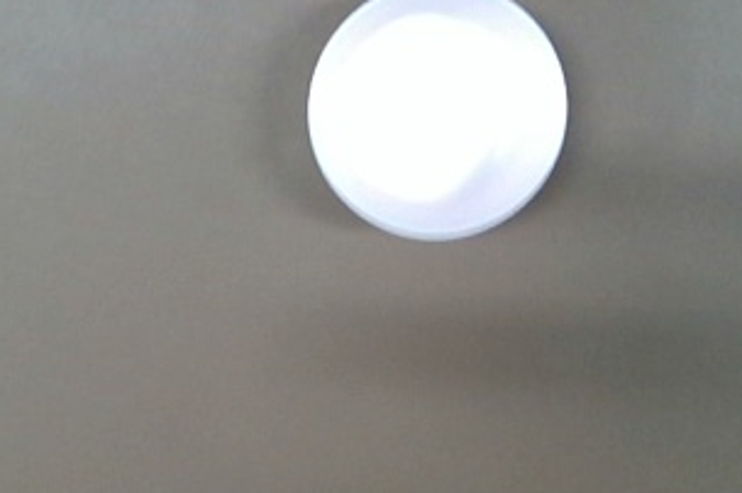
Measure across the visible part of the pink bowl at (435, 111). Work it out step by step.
Physical span ≈ 12.5 cm
Edges: (306, 109), (567, 109)
Span in pixels = 567 - 306 = 261 px
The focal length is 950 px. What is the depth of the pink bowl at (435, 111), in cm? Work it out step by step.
Depth = focal length * physical span / span in pixels = 950 * 12.5 / 261 = 45.5 cm
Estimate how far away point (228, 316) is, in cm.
49.8
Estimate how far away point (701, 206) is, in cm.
47.6
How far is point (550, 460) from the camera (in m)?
0.50
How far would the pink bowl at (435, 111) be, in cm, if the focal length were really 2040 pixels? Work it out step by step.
Depth = focal length * physical span / span in pixels = 2040 * 12.5 / 261 = 97.7 cm
